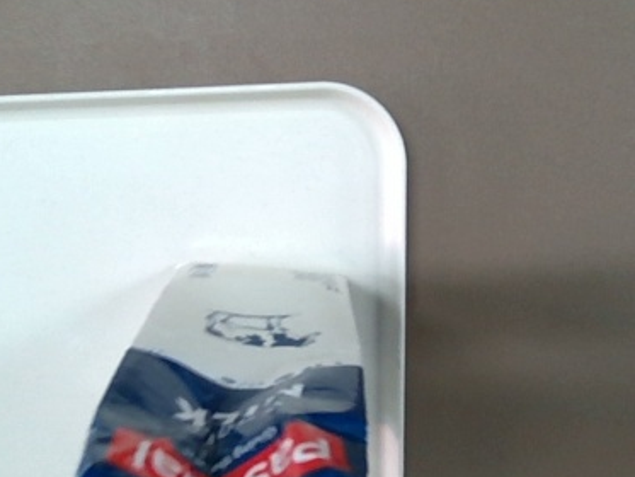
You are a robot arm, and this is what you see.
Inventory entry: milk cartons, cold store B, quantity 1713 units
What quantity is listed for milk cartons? 1713 units
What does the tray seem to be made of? It seems to be made of smooth plastic.
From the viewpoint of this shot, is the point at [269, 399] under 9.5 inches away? yes
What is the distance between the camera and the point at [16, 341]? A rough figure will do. 12 inches
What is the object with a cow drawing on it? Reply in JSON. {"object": "milk carton"}
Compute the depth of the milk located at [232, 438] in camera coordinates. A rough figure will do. 5 inches
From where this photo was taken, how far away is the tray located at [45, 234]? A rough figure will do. 12 inches
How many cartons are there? There is one carton.
